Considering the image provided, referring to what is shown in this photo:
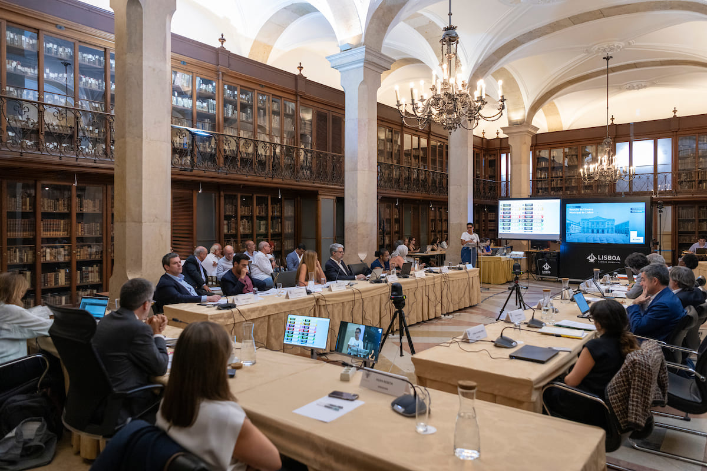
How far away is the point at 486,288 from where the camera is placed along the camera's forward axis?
37.5 ft

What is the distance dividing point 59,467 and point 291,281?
3.71 meters

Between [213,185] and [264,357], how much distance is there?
7410 mm

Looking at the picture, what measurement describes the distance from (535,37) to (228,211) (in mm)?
8734

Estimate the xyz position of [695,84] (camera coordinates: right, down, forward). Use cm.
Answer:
(1165, -515, 1546)

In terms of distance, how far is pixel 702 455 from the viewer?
323 cm

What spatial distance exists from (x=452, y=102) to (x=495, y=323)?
3510mm

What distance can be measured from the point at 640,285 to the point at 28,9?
31.0ft

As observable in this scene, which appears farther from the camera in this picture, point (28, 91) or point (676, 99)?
point (676, 99)

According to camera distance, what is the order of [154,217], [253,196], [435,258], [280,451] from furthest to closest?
[435,258]
[253,196]
[154,217]
[280,451]

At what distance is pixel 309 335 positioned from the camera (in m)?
3.45

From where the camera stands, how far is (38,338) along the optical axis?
3650 mm

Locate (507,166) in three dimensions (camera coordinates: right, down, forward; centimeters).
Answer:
(650, -290, 1914)

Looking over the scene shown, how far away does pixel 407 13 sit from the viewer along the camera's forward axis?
9.55 metres

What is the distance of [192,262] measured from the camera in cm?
596

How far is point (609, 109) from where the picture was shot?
1802 centimetres

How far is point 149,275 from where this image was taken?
5.46 m

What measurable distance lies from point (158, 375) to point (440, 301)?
574 centimetres

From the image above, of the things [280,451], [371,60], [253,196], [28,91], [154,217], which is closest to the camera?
[280,451]

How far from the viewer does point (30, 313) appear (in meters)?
3.45

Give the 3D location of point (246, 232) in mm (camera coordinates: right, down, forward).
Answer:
(-2487, -75, 10555)

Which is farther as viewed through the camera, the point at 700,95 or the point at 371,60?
the point at 700,95

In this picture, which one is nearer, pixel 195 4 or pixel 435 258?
pixel 195 4
